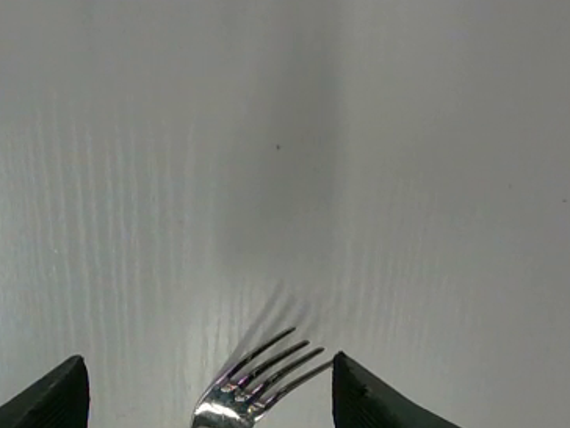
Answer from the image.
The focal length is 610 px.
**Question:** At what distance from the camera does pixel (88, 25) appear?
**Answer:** 20.1 centimetres

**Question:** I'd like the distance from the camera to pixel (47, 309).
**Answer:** 21.4 centimetres

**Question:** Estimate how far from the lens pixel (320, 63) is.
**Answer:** 21.5 centimetres

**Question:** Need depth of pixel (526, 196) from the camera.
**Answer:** 23.5 centimetres

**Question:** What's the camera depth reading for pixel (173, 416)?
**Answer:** 23.0 centimetres

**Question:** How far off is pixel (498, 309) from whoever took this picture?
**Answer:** 24.2 centimetres

